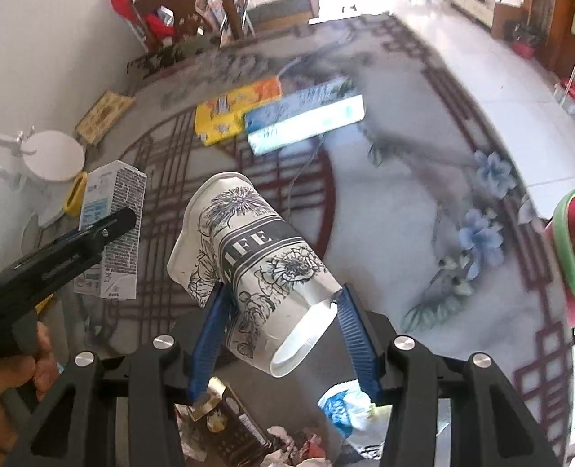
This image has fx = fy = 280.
how much farther is the spot at pixel [124, 330] compared to the spot at pixel [113, 202]
[A] 5.6 centimetres
[B] 10.6 centimetres
B
how much farther is the spot at pixel [502, 108] compared to the spot at pixel [258, 158]
[A] 311.6 centimetres
[B] 196.3 centimetres
[C] 77.9 centimetres
[D] 123.6 centimetres
C
how much farther is the spot at pixel [457, 192] compared to the spot at pixel [220, 244]
[A] 1.4 centimetres
[B] 6.5 centimetres
[C] 14.0 centimetres
[D] 3.0 centimetres
C
Please give distance of the spot at pixel [457, 192] from the spot at pixel [113, 202].
[A] 20.7 centimetres
[B] 32.9 centimetres
B
